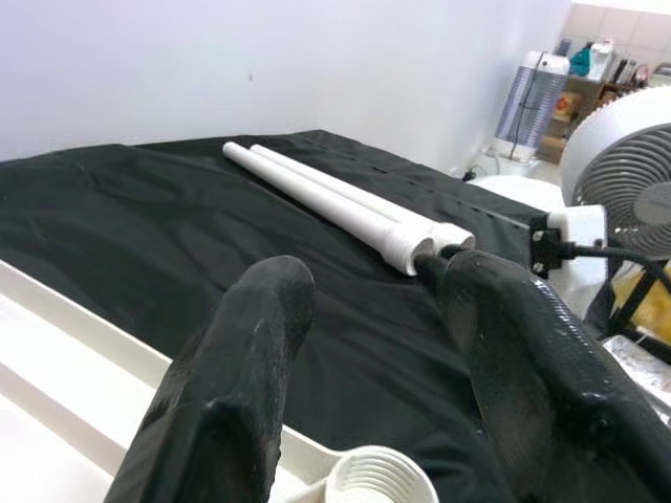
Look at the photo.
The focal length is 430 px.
A string stretched from the point at (78, 466) to the point at (397, 260) would measure 33.1 cm.
Comparing the point at (333, 50) with the point at (145, 379), the nearer to the camera is the point at (145, 379).
For the point at (39, 192) versus the point at (324, 388), closer to the camera is the point at (324, 388).
As far as I can tell, the point at (78, 466) is 23.1 cm from the camera.
Along the camera's viewing axis, the point at (121, 147) is 58.3 cm out.
The point at (397, 260) lies at roughly 46.5 cm from the camera.
